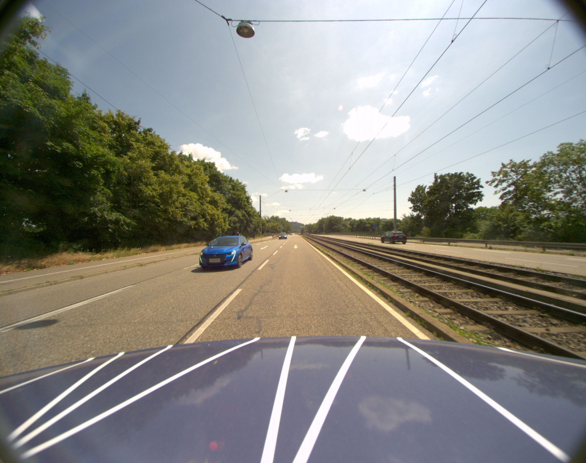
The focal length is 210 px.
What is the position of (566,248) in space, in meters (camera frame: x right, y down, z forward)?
(18.57, 1.01, 14.02)

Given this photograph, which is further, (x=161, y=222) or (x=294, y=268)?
(x=161, y=222)

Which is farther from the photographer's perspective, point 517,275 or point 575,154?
point 575,154

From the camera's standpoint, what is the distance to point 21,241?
10.0 meters

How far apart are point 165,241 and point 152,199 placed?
5165mm

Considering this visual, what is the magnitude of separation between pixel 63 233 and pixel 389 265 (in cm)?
1842

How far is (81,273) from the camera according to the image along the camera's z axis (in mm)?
8990

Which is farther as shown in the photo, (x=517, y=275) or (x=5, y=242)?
(x=5, y=242)

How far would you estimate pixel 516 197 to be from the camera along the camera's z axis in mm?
24419

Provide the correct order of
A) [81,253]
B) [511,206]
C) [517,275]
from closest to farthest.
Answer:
[517,275], [81,253], [511,206]

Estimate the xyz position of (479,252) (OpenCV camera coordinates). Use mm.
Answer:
(14784, 1471, 16451)

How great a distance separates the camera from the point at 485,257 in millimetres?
12689

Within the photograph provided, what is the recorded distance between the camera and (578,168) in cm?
1708

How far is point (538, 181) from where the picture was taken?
19774 mm

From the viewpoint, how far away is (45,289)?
679cm

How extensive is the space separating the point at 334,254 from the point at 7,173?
15594 millimetres

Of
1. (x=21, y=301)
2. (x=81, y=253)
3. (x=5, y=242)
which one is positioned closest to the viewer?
(x=21, y=301)

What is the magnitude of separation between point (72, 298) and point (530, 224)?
36649 mm

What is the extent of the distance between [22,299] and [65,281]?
182 cm

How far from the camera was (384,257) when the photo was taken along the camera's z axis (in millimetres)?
11860

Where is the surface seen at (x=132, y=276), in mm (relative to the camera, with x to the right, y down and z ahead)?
(-6945, 1843, 8818)

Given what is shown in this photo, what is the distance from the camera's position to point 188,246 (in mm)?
21944

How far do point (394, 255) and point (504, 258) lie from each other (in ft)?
22.2
